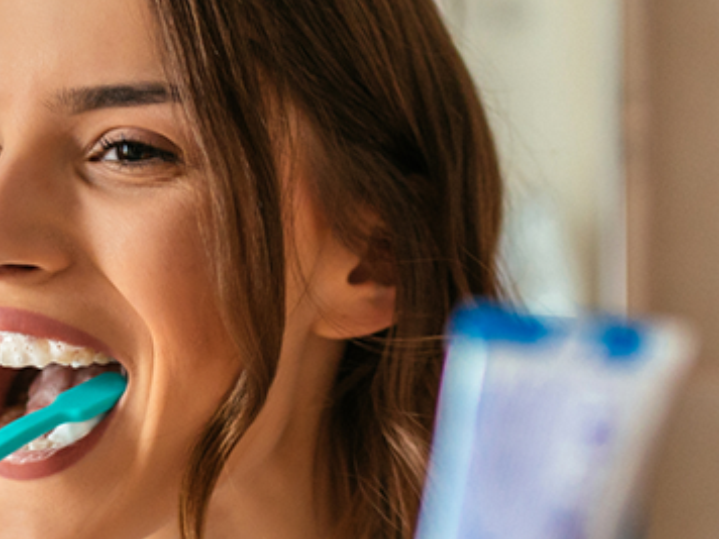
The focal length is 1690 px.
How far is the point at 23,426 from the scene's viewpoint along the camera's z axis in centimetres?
46

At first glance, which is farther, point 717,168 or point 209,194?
point 209,194

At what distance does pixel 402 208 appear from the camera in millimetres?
517

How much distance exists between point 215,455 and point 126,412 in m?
0.03

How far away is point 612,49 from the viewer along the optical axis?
0.42 m

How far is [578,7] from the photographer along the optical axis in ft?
1.45

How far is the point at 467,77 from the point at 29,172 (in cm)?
15

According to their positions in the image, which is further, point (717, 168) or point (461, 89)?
point (461, 89)

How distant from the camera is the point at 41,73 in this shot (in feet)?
1.56

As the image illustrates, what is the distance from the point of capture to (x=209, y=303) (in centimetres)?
48

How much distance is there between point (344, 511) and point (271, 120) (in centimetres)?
13

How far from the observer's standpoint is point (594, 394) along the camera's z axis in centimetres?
30

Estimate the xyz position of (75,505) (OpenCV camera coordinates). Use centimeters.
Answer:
(-8, 7, 48)

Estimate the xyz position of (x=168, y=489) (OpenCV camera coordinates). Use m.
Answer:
(-0.06, 0.06, 0.50)

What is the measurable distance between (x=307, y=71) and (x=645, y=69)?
5.1 inches

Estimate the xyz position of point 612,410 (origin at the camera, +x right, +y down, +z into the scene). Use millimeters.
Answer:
(41, 24, 301)

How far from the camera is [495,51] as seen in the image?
1.74ft

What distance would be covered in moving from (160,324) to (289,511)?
95 millimetres

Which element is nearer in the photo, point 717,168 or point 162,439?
point 717,168

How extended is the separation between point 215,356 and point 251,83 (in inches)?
3.1

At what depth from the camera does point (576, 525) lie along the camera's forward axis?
30cm
